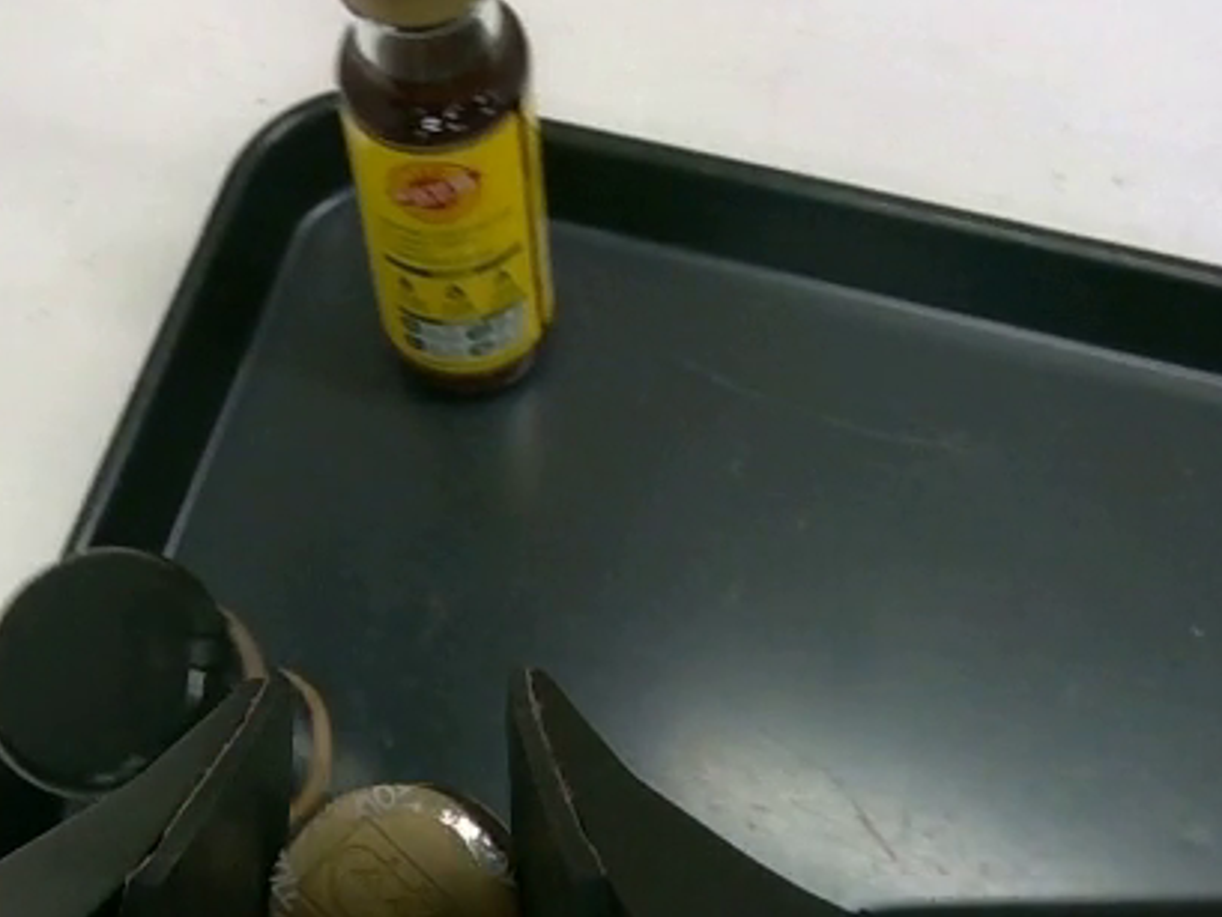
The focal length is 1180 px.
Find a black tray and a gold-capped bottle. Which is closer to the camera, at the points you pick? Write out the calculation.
Black tray: pixel (948, 542), depth ≈ 28.8 cm
Gold-capped bottle: pixel (443, 135), depth ≈ 21.5 cm
Comparison: 21.5 < 28.8
Closer to the camera: gold-capped bottle
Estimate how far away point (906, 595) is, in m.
0.285
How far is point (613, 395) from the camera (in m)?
0.308
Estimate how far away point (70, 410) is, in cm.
32.1
